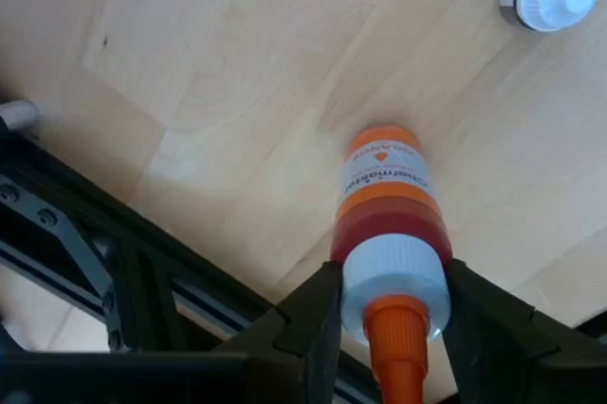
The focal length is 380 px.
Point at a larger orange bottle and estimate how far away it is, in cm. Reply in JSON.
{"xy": [390, 242], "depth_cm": 9.4}
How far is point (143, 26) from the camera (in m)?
0.153
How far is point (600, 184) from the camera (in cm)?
16.3
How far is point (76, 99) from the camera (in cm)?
17.1
